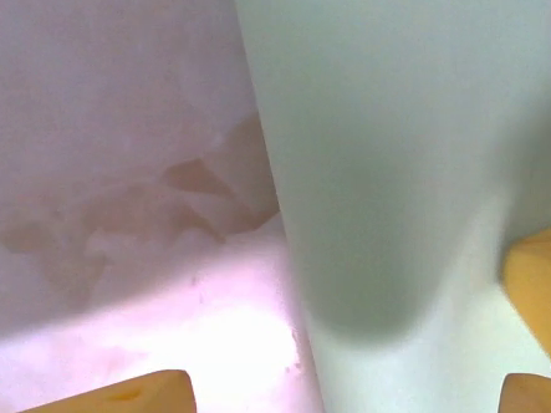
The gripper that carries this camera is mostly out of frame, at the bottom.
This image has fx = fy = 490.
Say the move that gets the fingers lined up with the strip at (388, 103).
Correction is 1.0 centimeters to the right and 4.4 centimeters up.
